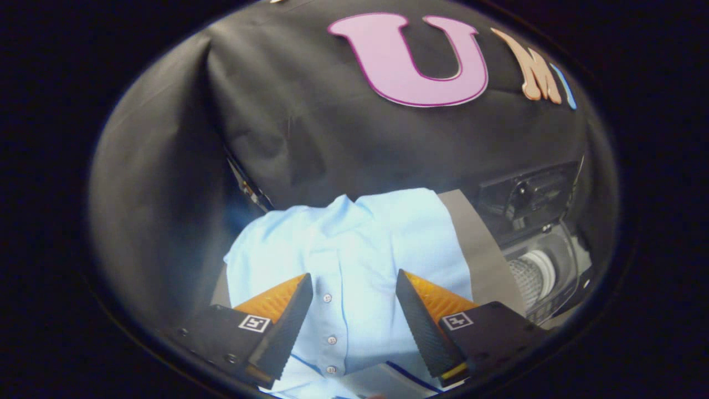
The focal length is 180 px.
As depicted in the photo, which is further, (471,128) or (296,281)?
(471,128)

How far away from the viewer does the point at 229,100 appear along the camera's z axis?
0.900ft

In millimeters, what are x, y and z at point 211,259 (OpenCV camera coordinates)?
(-276, 113, 244)

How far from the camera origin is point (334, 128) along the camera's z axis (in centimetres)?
37.4

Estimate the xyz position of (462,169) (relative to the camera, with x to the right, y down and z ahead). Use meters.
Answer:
(0.282, -0.116, 0.432)

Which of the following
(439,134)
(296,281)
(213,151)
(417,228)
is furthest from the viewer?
(439,134)

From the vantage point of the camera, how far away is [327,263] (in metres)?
0.18

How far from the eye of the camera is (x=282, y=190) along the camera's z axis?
0.44 metres

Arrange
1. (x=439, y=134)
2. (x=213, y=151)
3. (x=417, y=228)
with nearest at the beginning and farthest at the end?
1. (x=417, y=228)
2. (x=213, y=151)
3. (x=439, y=134)

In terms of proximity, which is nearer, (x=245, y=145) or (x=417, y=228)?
(x=417, y=228)

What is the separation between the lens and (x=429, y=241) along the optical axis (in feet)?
0.60

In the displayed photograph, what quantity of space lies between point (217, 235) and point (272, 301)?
0.28 meters

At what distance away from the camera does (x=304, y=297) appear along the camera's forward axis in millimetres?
126

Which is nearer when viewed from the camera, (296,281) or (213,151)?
(296,281)

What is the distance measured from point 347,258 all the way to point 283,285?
78mm

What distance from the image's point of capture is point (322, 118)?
0.36 meters

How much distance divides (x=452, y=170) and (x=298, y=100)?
43.6 cm

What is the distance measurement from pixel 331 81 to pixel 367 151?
208 millimetres

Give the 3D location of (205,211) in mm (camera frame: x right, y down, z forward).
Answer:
(-289, 10, 252)

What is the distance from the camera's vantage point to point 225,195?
300 mm

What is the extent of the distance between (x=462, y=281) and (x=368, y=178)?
0.37 metres

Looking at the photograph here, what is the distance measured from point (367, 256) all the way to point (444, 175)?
380 mm

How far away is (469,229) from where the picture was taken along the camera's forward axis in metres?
0.18
